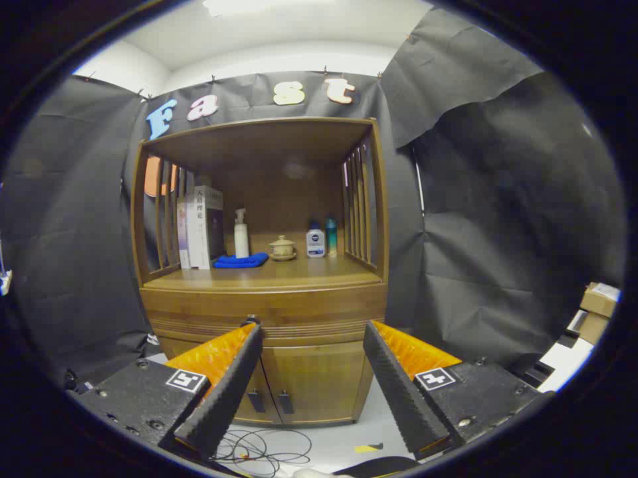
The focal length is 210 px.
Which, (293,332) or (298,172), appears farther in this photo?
(298,172)

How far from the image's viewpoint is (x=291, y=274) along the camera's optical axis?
49.1cm

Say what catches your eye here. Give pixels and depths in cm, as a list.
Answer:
- saucer (283, 257): 65.7 cm
- teal bottle (331, 236): 72.9 cm
- white pump bottle (241, 234): 66.8 cm
- brown wooden cabinet (264, 312): 37.5 cm
- slatted wooden hutch (261, 133): 41.5 cm
- folded blue cloth (241, 261): 57.3 cm

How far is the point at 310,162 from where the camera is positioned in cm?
68.4

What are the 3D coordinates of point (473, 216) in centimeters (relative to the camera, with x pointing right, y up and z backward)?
(62.8, 10.9, -69.6)

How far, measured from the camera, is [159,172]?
0.429 meters

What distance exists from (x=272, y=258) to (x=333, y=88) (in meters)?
1.251

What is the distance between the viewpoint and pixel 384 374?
9.1 centimetres

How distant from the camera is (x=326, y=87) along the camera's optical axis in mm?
1028

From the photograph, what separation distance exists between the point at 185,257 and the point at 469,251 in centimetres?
102.2

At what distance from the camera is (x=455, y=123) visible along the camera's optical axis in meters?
0.638

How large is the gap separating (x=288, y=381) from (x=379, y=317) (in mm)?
279

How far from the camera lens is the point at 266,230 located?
722 mm

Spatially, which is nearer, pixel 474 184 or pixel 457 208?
pixel 474 184

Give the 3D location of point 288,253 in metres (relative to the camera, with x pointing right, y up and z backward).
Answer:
(-0.094, -0.051, -0.665)

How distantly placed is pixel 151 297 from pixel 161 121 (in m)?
1.397

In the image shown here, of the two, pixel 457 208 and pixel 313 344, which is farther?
pixel 457 208

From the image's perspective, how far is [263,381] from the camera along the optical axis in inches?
15.03
